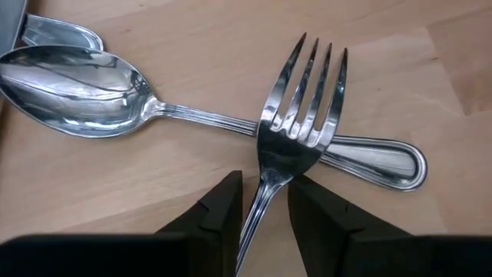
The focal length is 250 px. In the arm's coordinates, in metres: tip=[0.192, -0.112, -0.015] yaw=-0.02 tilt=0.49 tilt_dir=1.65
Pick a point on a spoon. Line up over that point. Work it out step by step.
Spoon: at (85, 88)
Spot straight below the gripper: (269, 178)
Gap right in the image ≈ -0.082 m
Gap up in the image ≈ 0.038 m
Image right, in the arm's axes = (cos(yaw), sin(yaw)) = (cos(-0.02), sin(-0.02)) = (1.000, -0.020)
Image up, in the arm's axes = (-sin(yaw), cos(yaw)) = (0.020, 1.000)
Move = gap right × image right + gap up × image up = -0.082 × (1.000, -0.020) + 0.038 × (0.020, 1.000) = (-0.081, 0.040) m
Target = tip + move = (0.192, -0.112) + (-0.081, 0.040) = (0.111, -0.072) m
Distance to move = √((-0.081)² + 0.040²) = 0.090 m
Already lined up (within 0.02 m)? 0.090 ≥ 0.02, so no
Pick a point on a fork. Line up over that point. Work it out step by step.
Fork: at (294, 114)
Spot straight below the gripper: (269, 178)
Gap right in the image ≈ 0.009 m
Gap up in the image ≈ 0.026 m
Image right, in the arm's axes = (cos(yaw), sin(yaw)) = (cos(-0.02), sin(-0.02)) = (1.000, -0.020)
Image up, in the arm's axes = (-sin(yaw), cos(yaw)) = (0.020, 1.000)
Move = gap right × image right + gap up × image up = 0.009 × (1.000, -0.020) + 0.026 × (0.020, 1.000) = (0.010, 0.026) m
Target = tip + move = (0.192, -0.112) + (0.010, 0.026) = (0.202, -0.086) m
Distance to move = √(0.010² + 0.026²) = 0.028 m
Already lined up (within 0.02 m)? 0.028 ≥ 0.02, so no
